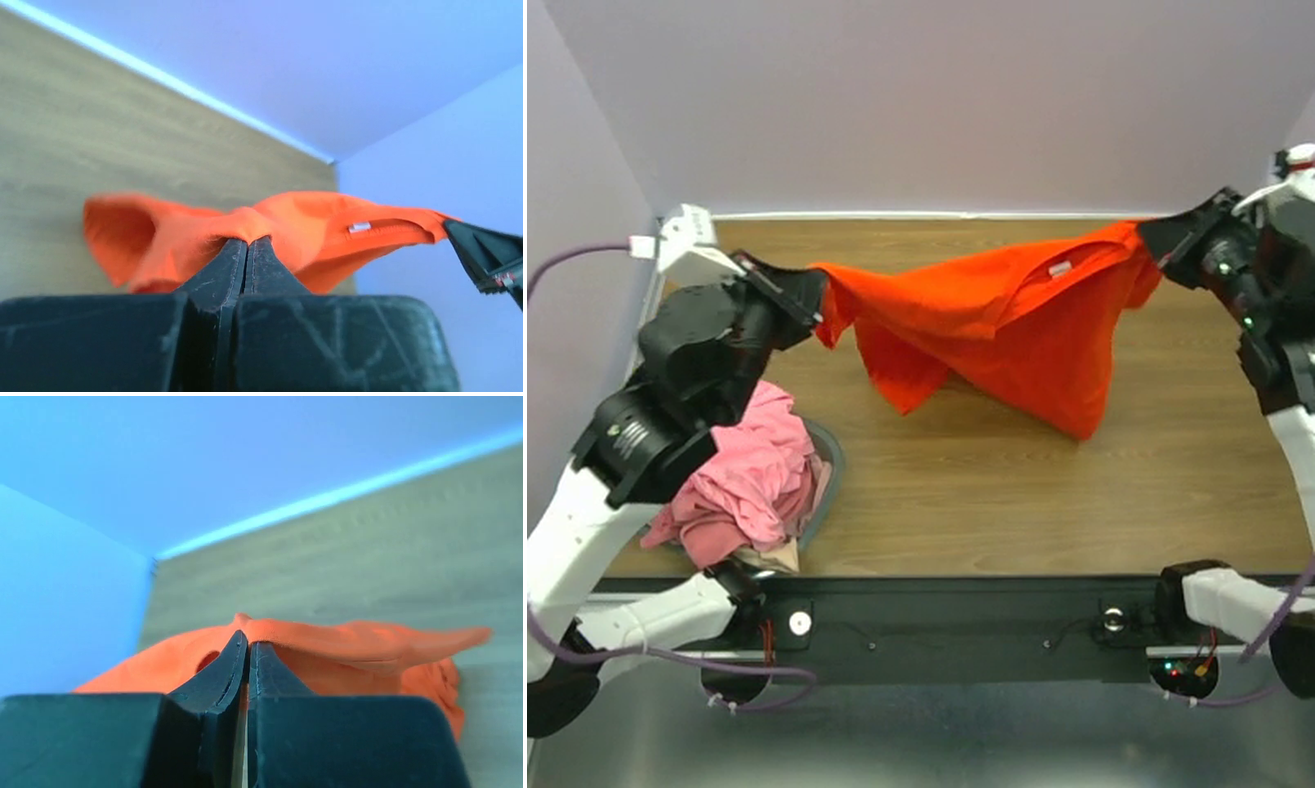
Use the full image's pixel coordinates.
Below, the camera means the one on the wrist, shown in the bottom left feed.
What is the range offset of the spot at (42,476) behind the spot at (154,736) in cm? A rough figure will do. Spell it out.
Answer: seventy-one centimetres
What is the range offset of the spot at (177,417) behind the spot at (137,723) in cm? A rough figure will do. Spell it out.
Answer: fifty-two centimetres
What is the range offset of the spot at (120,589) behind the spot at (455,715) in cm? A rough figure will do. Spell it out.
Answer: fifty-three centimetres
What is the depth value of the spot at (259,493) in cm? A rough figure will do. Spell it out.
Answer: seventy centimetres
I'm wondering how far the spot at (177,417) is from the spot at (455,715). I need it in cm. A rough figure will do. Spell it out.
Answer: sixty-three centimetres
